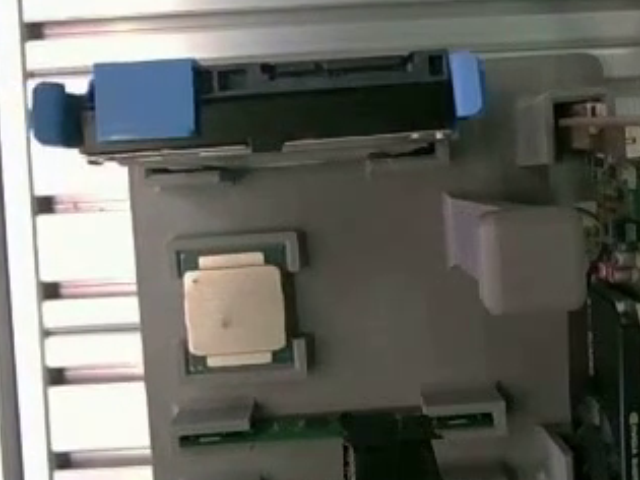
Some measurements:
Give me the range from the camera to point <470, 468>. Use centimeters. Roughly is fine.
Around 37 centimeters.
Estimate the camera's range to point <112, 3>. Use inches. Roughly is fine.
I'd estimate 14 inches.
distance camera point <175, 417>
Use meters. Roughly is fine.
0.36 meters or so.
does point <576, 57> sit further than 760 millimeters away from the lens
no
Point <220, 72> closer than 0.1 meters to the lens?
no
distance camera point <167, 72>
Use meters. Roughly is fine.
Estimated at 0.21 meters.
